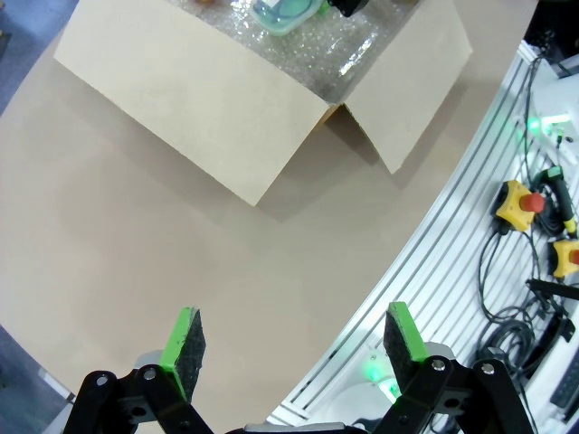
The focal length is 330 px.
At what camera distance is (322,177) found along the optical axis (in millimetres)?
398

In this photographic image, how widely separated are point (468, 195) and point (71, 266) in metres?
0.685

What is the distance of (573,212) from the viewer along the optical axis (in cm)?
56.5

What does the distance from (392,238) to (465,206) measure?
277mm

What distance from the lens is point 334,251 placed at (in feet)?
1.320

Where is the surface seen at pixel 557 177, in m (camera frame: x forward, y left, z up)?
(0.545, -0.590, 0.097)

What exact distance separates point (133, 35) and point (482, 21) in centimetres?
53.9

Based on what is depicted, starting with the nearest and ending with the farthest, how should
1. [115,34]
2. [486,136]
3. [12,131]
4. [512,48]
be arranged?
1. [115,34]
2. [12,131]
3. [512,48]
4. [486,136]

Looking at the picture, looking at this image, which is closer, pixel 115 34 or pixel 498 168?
pixel 115 34

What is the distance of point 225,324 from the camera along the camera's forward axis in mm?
391

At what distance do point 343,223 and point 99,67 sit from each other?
353 mm

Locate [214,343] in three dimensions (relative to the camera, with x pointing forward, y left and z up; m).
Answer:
(0.390, 0.094, -0.154)

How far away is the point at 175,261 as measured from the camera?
0.381 meters

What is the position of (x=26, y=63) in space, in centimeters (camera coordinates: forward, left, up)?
(104.1, 122.1, 73.7)

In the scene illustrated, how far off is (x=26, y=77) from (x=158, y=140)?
0.262 metres

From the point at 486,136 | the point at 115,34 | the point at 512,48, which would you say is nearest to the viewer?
the point at 115,34

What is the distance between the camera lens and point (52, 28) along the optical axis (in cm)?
105.3

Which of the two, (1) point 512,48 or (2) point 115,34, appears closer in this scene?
(2) point 115,34

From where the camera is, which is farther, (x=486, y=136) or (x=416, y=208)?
(x=486, y=136)

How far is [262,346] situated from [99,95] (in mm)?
393

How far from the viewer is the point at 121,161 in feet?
1.210

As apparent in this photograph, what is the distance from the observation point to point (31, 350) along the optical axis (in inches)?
14.14

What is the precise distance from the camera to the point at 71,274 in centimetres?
36.6
